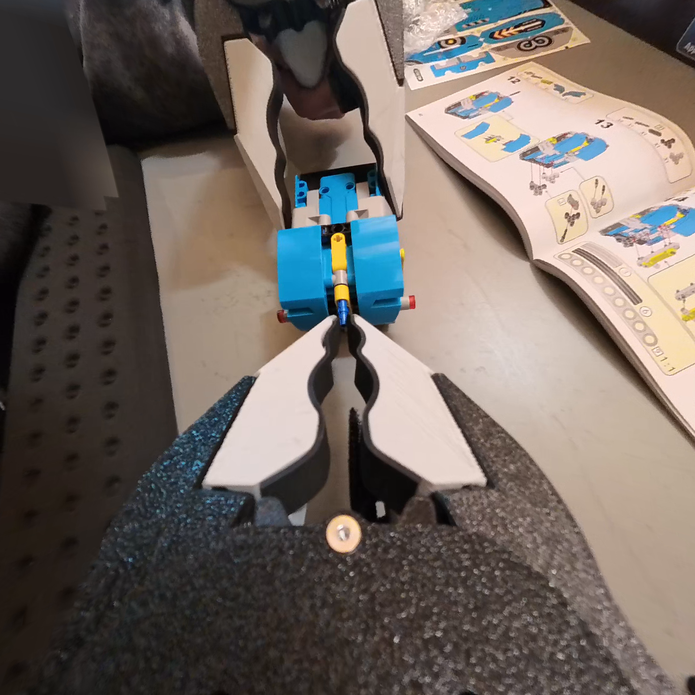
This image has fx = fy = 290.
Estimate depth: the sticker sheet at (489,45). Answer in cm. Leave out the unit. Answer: 28.7
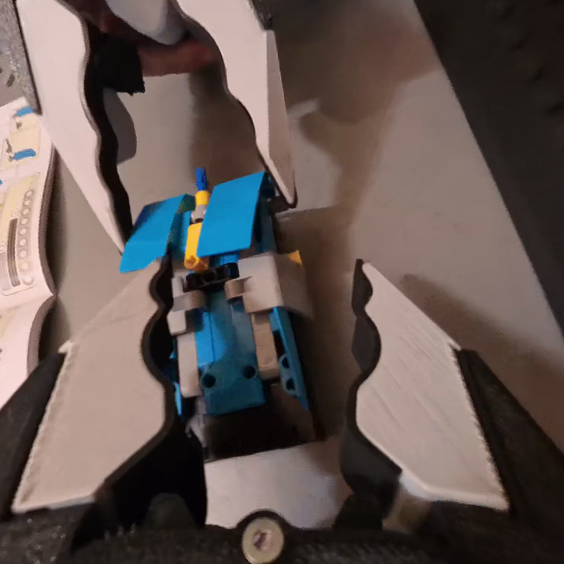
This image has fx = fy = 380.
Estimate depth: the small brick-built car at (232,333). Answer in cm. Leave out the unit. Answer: 15.2
